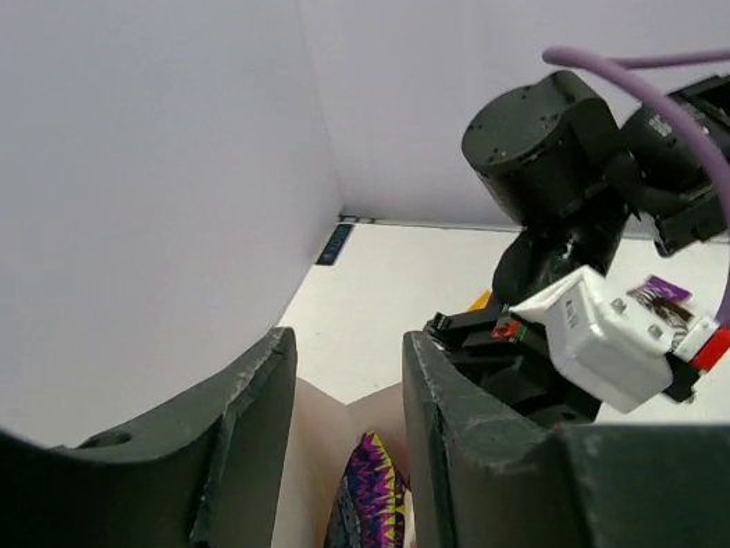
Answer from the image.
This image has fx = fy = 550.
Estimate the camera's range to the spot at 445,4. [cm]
72.2

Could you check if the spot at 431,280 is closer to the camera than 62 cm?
no

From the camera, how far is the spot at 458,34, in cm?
74.2

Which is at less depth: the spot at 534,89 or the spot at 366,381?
spot at 534,89

